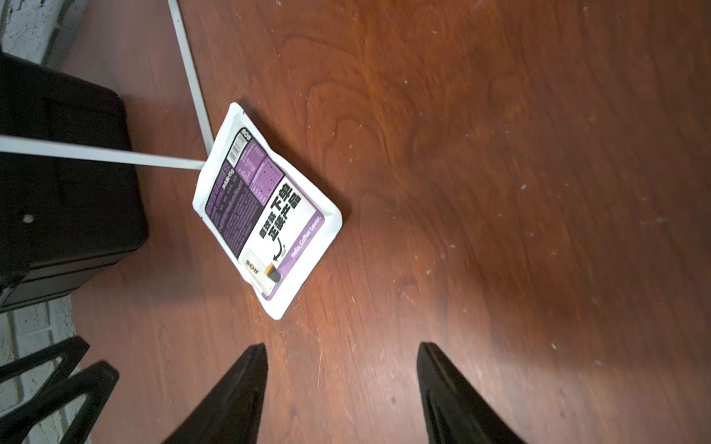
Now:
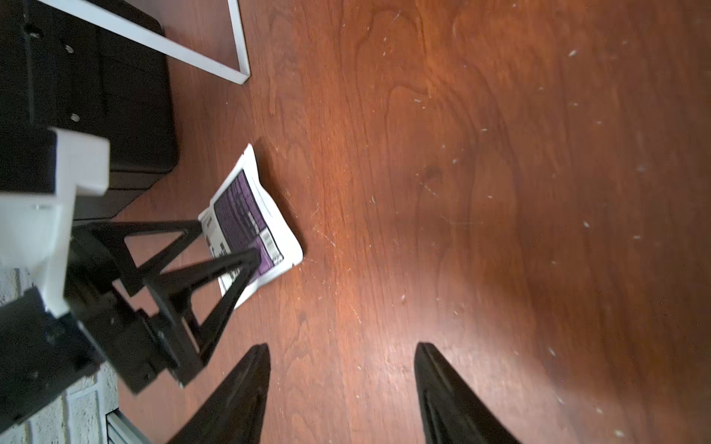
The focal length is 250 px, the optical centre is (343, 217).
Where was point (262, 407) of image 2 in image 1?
on the gripper
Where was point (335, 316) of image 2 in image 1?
[326, 415]
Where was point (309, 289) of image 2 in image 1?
[297, 385]
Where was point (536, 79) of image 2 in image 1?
[495, 206]
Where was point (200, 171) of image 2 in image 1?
[172, 250]
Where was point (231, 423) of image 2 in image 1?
on the gripper
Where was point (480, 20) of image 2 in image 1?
[439, 143]
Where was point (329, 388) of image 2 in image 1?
out of view
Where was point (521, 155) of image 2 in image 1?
[489, 275]
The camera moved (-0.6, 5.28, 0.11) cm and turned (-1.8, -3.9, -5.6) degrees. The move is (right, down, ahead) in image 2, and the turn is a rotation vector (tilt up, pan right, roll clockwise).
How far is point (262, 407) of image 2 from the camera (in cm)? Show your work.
Match in image 1: it moves with the camera, so can't triangulate
Depth ≈ 9.1 cm
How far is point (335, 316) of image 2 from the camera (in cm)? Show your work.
Match in image 1: (326, 415)
Lens distortion: small, but non-square pixels can throw off triangulation
Depth ≈ 16.7 cm
